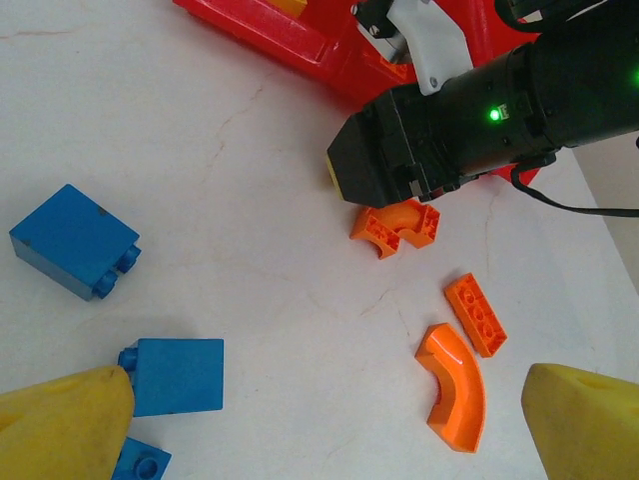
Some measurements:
Suppose a hand presses on the camera-view left side of the blue brick at (141, 462) and shoves it sideways; will the blue brick at (141, 462) go away from the gripper or toward the gripper?
[A] toward the gripper
[B] away from the gripper
[A] toward the gripper
If the gripper swept sideways toward the blue brick at (141, 462), which of its sides, right or left, would the gripper reach last, as seen from the camera?
[A] left
[B] right
[A] left
Which sideways error, right or left from the camera's view, does the gripper have when the blue lego at (70, 239) is the reference?
[A] right
[B] left
[A] right
Trimming the picture strip by strip from its bottom, does the blue lego at (70, 239) survive longer than the blue brick at (141, 462)?
[A] no
[B] yes
[B] yes
